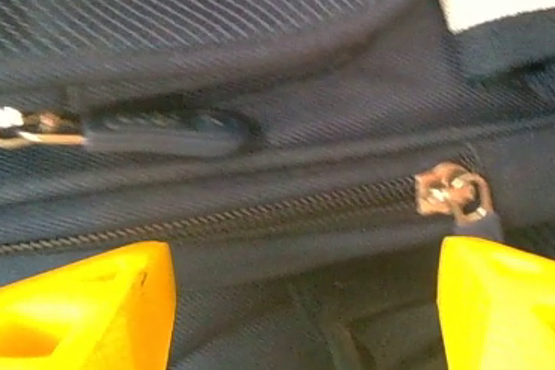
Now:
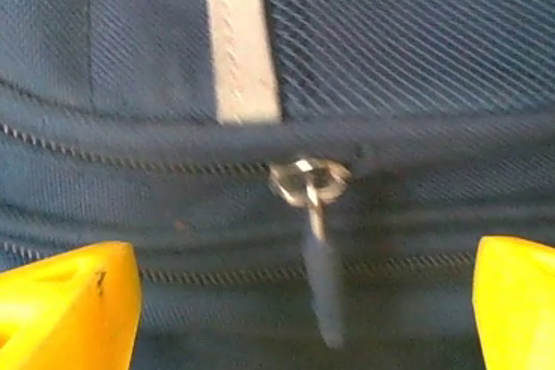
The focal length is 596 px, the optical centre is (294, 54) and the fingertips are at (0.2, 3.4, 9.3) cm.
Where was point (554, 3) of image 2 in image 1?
out of view
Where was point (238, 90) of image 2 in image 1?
out of view
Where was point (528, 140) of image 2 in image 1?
[244, 71]
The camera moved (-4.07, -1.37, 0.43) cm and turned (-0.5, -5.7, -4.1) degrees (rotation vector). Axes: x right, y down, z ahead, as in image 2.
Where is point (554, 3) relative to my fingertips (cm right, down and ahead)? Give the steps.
In image 1: out of view, so can't triangulate
Estimated depth: about 11.6 cm
Right of the camera = (x - centre x) * depth / focal length = (554 - 294) * 11.6 / 596 = 5.1 cm
Down from the camera = (y - centre y) * depth / focal length = (3 - 54) * 11.6 / 596 = -1.0 cm
From the fingertips = (right, down, depth) - fingertips = (5.1, -1.0, 11.6) - (0.2, 3.4, 9.3) = (4.9, -4.4, 2.3) cm
Between the fingers? no
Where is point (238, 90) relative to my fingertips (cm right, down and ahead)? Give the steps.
In image 1: out of view, so can't triangulate
Estimated depth: about 9.9 cm
Right of the camera = (x - centre x) * depth / focal length = (238 - 294) * 9.9 / 596 = -0.9 cm
Down from the camera = (y - centre y) * depth / focal length = (90 - 54) * 9.9 / 596 = 0.6 cm
From the fingertips = (right, down, depth) - fingertips = (-0.9, 0.6, 9.9) - (0.2, 3.4, 9.3) = (-1.1, -2.8, 0.6) cm
Between the fingers? no
